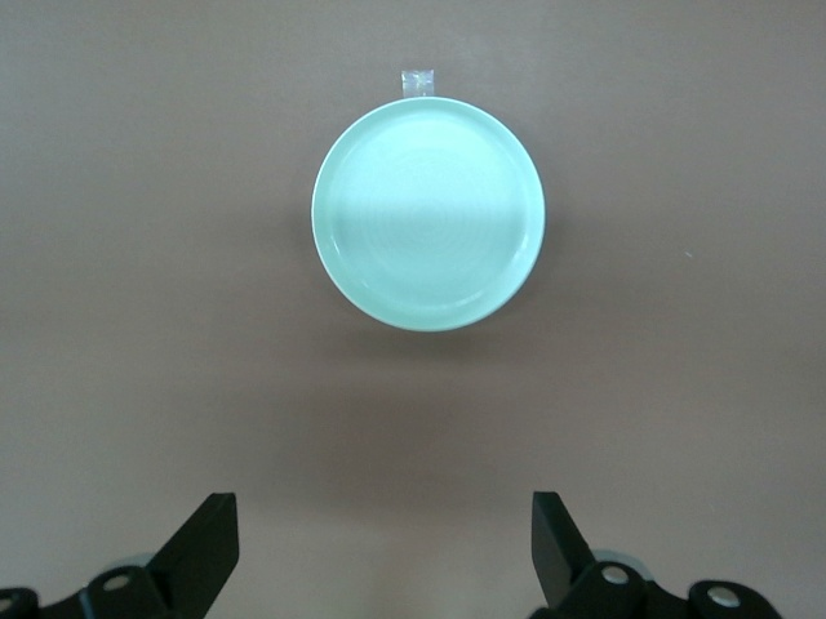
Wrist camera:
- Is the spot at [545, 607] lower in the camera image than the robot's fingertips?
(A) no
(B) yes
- (B) yes
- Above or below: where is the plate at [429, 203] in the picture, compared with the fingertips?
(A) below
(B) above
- (B) above
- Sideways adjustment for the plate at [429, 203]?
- Right: 2.0 cm.
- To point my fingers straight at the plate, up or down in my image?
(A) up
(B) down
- (A) up
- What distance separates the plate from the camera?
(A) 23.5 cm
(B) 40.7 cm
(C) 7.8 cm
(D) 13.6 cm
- (B) 40.7 cm
